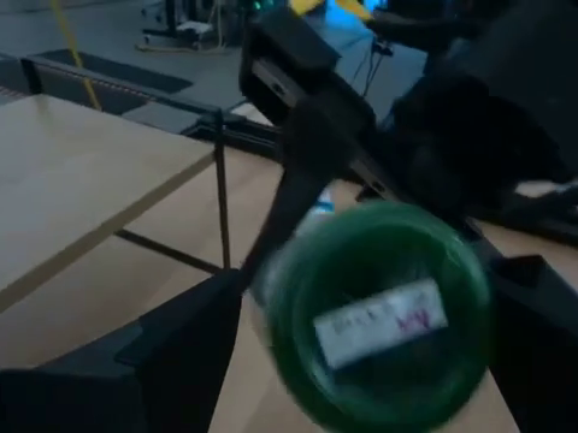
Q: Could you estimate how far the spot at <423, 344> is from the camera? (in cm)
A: 8.2 centimetres
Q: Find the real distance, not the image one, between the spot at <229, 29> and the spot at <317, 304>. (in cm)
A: 453.6 centimetres
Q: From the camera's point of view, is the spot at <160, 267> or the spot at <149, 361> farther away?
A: the spot at <160, 267>
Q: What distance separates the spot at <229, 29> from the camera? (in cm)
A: 412.2 centimetres
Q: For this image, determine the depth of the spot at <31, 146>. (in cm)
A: 30.1 centimetres
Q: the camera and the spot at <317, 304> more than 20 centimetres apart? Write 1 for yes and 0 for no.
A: 0
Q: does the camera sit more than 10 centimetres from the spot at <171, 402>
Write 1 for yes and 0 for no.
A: 0
